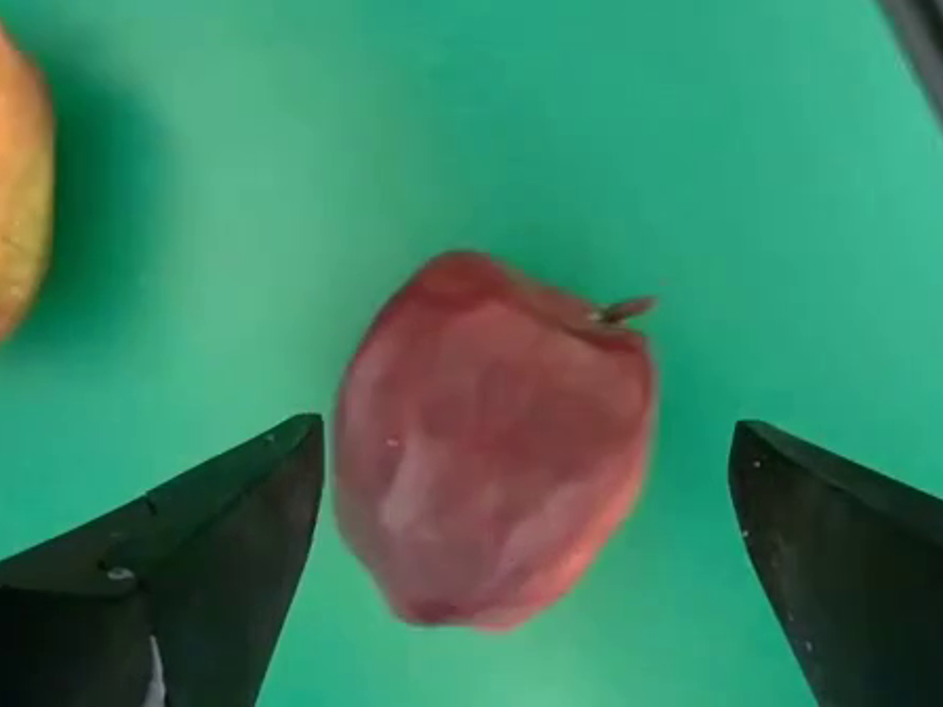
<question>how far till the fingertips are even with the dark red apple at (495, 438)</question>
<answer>1.4 centimetres.</answer>
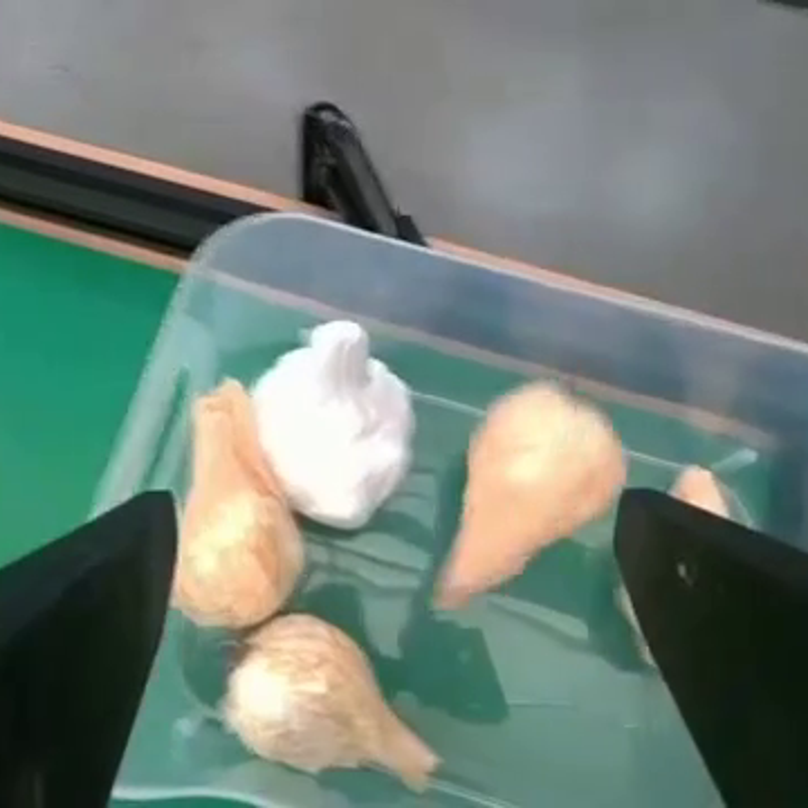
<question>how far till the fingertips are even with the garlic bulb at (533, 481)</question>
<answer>8.4 centimetres.</answer>
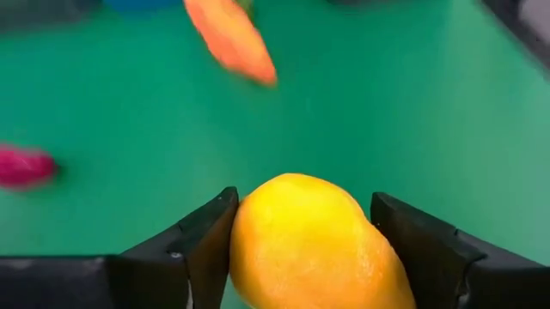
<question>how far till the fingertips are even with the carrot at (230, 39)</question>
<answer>12.0 centimetres.</answer>
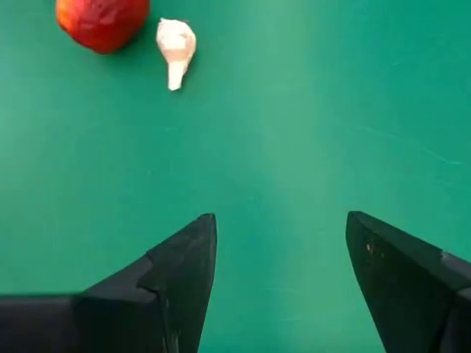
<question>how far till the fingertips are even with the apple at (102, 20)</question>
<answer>23.2 centimetres.</answer>
